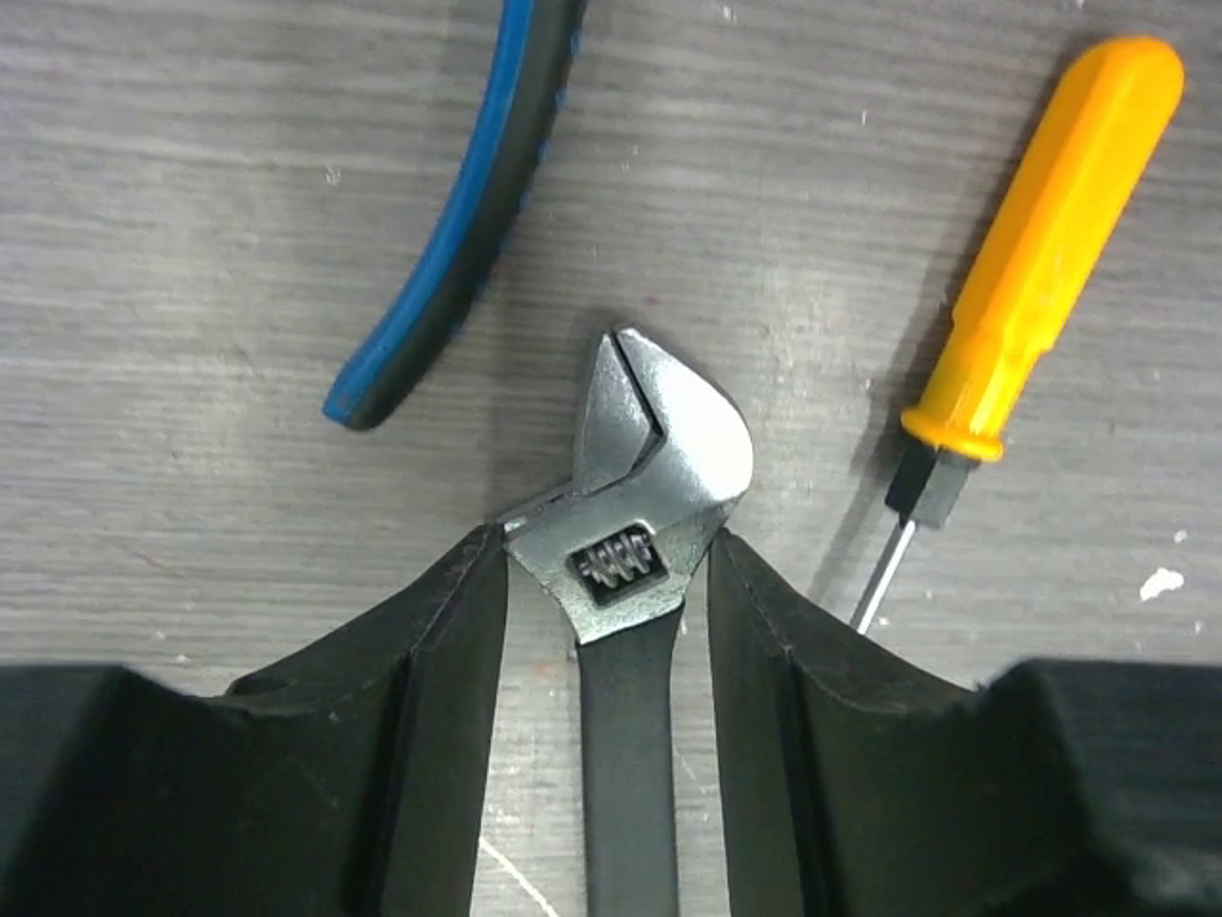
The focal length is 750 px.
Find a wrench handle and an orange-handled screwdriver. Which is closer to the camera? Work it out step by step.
Wrench handle: pixel (625, 667), depth: about 16.1 cm
Orange-handled screwdriver: pixel (1114, 104), depth: about 12.0 cm
Depths: 12.0 < 16.1
Closer: orange-handled screwdriver
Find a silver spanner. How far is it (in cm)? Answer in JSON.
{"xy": [613, 543], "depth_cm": 14.8}
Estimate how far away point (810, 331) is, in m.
0.14
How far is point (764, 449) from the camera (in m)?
0.15
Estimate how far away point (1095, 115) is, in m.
0.12
